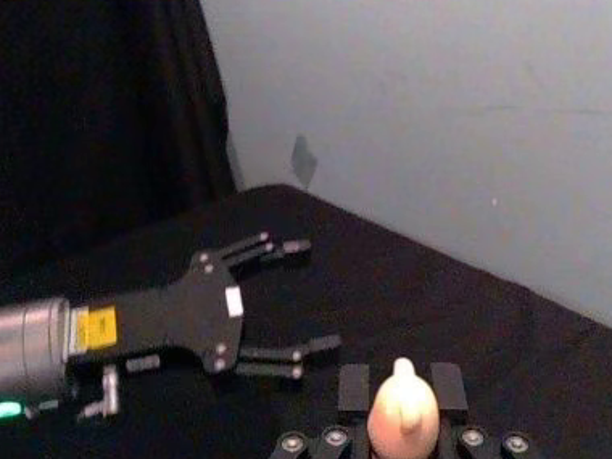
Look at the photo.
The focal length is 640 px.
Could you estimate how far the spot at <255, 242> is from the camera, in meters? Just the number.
0.420
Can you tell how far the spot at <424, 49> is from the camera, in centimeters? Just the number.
57.0
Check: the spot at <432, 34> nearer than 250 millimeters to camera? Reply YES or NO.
NO.
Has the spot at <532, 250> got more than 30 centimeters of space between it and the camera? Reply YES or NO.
YES.
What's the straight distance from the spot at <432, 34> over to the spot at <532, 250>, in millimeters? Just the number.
214
